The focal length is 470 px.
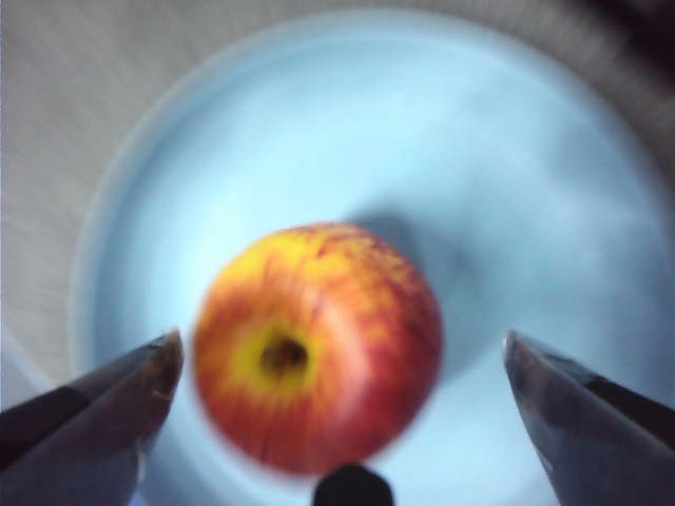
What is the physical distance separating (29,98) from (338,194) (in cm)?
14.2

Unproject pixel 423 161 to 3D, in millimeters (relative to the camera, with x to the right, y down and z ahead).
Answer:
(27, -32, 167)

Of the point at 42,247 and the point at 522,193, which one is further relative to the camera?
the point at 42,247

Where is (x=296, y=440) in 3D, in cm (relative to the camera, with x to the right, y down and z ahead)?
(-1.1, 4.4, 11.1)

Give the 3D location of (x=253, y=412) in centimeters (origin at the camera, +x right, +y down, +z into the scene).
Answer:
(-2.2, 3.9, 11.5)

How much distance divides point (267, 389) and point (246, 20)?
140 millimetres

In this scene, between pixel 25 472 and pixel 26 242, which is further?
pixel 26 242

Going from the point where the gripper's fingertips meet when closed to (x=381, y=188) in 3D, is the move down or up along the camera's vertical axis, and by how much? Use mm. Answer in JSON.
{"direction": "up", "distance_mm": 49}

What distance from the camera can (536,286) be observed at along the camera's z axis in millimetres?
159

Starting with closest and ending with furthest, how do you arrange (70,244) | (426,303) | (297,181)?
(426,303), (297,181), (70,244)

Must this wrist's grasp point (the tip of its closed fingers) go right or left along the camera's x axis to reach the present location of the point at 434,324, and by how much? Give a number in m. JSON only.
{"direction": "right", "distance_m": 0.023}

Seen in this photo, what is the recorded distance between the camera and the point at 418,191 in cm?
16.9

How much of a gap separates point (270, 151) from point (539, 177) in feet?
0.314

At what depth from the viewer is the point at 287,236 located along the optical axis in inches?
4.53

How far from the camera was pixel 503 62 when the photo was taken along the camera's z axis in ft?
0.469

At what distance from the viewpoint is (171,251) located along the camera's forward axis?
18.3cm

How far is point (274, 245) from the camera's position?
11.4 cm

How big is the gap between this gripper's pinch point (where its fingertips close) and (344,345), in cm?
2.9

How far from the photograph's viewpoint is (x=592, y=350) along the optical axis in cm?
15.4

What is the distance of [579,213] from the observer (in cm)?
15.1

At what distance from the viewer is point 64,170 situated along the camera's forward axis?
7.90 inches

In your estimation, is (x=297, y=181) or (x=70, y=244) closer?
(x=297, y=181)

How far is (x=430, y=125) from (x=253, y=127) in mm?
64

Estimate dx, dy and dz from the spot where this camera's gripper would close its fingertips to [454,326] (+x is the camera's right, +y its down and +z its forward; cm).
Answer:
(3.8, 0.0, 3.2)

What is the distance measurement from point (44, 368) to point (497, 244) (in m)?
0.193

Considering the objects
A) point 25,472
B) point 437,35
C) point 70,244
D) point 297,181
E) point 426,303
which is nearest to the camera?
point 25,472

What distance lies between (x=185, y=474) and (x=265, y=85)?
0.147 m
